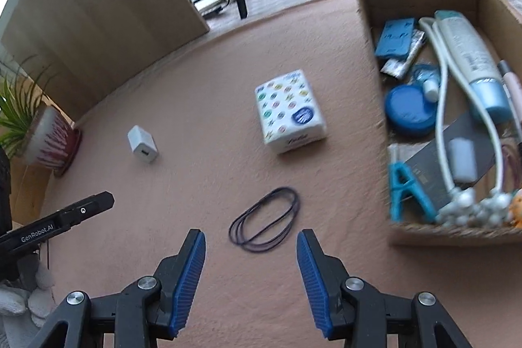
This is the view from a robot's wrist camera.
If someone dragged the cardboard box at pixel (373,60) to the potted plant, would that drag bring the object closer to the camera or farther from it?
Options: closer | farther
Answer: farther
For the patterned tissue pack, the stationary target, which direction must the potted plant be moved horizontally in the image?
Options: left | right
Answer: right
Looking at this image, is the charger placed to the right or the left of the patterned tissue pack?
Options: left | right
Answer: left
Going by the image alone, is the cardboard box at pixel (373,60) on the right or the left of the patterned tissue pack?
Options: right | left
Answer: right
